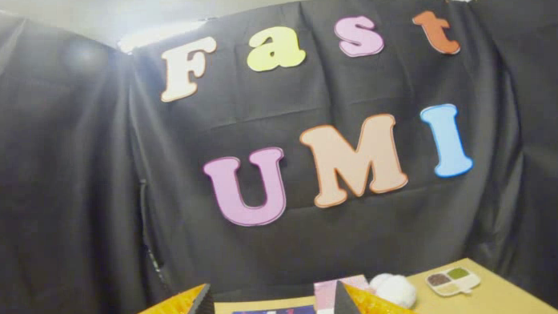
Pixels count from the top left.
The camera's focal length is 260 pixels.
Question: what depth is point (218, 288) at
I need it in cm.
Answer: 93.1

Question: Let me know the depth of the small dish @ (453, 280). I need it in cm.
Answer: 59.5

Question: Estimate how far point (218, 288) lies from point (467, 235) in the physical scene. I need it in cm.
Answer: 104.7

